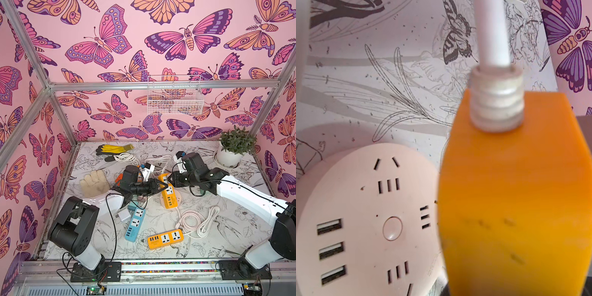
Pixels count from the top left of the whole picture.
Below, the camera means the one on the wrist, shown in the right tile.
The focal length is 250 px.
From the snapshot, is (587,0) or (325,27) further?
(587,0)

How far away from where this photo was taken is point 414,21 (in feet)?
0.853

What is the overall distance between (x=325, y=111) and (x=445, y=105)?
0.371 ft

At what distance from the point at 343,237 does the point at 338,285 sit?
0.88 inches

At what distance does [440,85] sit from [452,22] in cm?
8.1

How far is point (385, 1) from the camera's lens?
0.239 meters

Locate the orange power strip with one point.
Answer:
(518,209)

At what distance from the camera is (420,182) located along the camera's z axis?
0.672 feet

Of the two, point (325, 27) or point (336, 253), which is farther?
point (325, 27)

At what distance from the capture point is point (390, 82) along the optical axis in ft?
0.765

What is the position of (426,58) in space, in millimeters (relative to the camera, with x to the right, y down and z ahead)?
(-15, -84, 265)

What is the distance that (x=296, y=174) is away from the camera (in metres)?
0.182

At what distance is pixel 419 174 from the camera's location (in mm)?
205

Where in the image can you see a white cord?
[491,11]

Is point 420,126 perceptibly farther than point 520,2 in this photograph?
No

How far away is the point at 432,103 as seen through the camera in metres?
0.264

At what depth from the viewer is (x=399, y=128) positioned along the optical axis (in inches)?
9.24

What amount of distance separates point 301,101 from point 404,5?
0.126 metres

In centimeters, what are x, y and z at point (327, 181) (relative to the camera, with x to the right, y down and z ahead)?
(-5.9, 1.6, 16.3)
